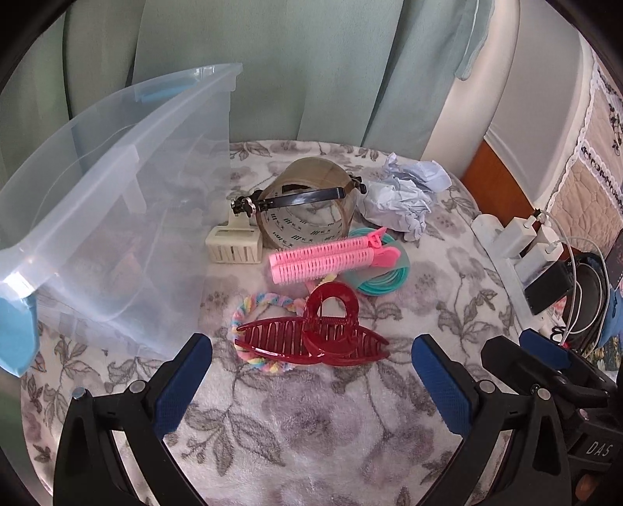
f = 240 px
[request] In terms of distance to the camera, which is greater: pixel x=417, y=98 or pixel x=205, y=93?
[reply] Pixel x=417, y=98 sits farther back.
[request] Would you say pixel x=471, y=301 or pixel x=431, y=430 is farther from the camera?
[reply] The farther one is pixel x=471, y=301.
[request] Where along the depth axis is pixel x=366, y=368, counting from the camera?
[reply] About 7.0 inches from the camera.
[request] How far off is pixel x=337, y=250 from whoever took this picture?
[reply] 7.2 inches, roughly.
